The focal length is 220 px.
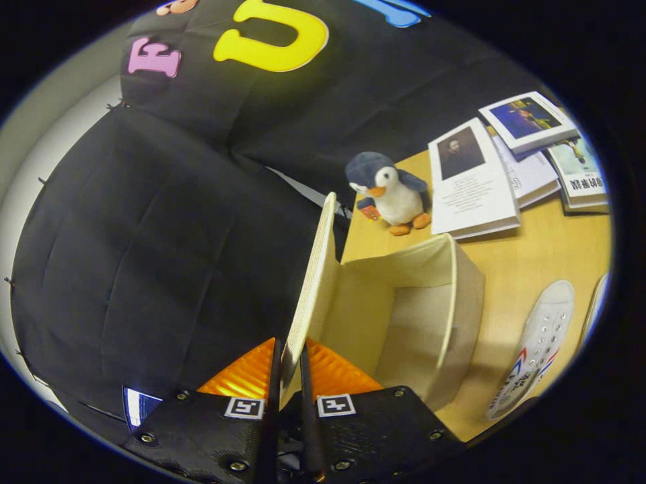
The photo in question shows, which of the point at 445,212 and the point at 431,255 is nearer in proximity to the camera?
the point at 431,255

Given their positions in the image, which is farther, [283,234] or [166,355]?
[283,234]

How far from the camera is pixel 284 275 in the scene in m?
0.968

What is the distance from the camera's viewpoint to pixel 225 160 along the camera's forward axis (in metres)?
0.875

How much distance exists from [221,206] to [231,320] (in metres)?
0.564

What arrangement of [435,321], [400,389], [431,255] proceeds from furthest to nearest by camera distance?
[435,321], [431,255], [400,389]

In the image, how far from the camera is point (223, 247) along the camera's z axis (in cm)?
84.2

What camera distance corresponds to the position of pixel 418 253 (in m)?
0.282

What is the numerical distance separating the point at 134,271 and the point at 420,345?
3.043ft

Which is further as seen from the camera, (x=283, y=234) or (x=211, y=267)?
(x=283, y=234)

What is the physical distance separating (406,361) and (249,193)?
0.920m

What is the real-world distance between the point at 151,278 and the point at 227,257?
13.15 inches

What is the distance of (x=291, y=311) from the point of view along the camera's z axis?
0.953 meters

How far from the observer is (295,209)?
1.047 metres

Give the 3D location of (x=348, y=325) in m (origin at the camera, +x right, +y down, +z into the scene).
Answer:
(0.046, 0.155, 0.336)

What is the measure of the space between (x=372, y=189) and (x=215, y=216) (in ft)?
2.272

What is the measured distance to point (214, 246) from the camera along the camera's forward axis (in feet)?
2.699

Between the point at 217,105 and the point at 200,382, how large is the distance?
1.332 metres

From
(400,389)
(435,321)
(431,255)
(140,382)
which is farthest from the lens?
(140,382)

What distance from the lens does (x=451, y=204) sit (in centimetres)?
35.0

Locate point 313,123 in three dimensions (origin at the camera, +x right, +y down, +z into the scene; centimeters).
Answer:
(-1.8, -47.7, 67.0)

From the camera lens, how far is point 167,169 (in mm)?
737

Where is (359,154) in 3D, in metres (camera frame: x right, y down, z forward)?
(0.078, -0.197, 0.405)
